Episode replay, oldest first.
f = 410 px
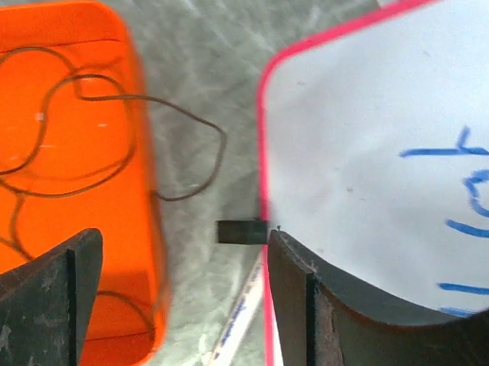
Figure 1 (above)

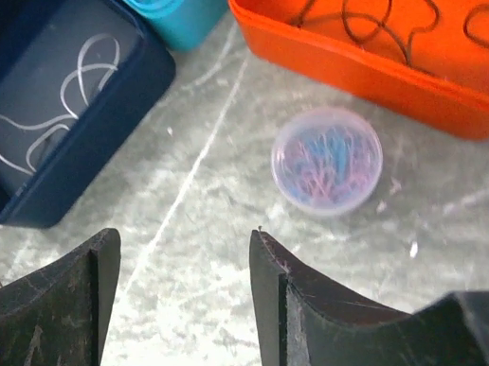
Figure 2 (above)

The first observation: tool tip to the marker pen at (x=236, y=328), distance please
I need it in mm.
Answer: 122 millimetres.
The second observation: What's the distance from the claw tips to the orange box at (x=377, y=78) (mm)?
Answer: 161 millimetres.
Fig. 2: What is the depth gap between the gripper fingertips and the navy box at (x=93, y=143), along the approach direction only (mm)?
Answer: 140 millimetres.
